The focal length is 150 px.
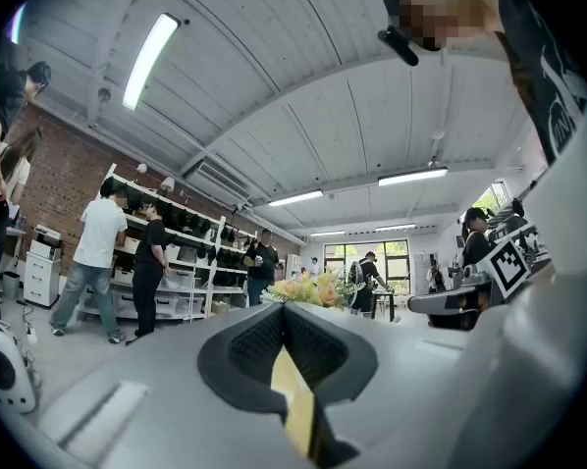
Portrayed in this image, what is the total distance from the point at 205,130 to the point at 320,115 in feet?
5.663

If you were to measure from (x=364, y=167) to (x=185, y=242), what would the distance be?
11.541 feet

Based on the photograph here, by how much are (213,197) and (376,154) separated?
3.494m

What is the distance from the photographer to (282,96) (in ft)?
4.074

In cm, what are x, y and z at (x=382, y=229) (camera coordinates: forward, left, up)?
(481.3, -311.9, 18.0)

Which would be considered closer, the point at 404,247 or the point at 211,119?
the point at 211,119

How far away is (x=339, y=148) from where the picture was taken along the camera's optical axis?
2.193m

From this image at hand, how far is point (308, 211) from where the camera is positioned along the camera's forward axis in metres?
4.539

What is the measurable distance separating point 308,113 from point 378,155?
1425 mm

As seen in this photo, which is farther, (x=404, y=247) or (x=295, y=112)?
(x=404, y=247)

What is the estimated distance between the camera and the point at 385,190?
3.163 metres

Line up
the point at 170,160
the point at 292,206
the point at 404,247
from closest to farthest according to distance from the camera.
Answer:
1. the point at 170,160
2. the point at 292,206
3. the point at 404,247

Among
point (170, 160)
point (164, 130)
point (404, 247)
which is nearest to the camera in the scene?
point (164, 130)

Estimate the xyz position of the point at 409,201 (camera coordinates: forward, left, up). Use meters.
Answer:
(3.454, -3.184, 0.878)

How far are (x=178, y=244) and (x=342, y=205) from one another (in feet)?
12.996

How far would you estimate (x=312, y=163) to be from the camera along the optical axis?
8.461 ft

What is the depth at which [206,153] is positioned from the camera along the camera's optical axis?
197.3cm

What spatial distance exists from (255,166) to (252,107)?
3.977 feet

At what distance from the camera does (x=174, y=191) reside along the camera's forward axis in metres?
2.163

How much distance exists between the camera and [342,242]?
5737mm

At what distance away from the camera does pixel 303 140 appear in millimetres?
2094

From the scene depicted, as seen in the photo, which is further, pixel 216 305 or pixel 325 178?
pixel 325 178

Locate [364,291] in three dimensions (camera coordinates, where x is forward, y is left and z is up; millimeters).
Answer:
(2734, -1431, -1150)
